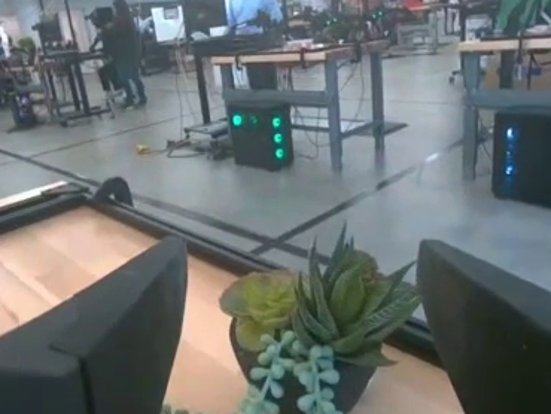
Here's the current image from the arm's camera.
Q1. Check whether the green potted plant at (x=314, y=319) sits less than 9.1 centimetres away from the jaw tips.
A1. No.

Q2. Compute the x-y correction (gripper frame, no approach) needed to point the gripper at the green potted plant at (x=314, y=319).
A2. Right by 2.3 centimetres and down by 11.2 centimetres.

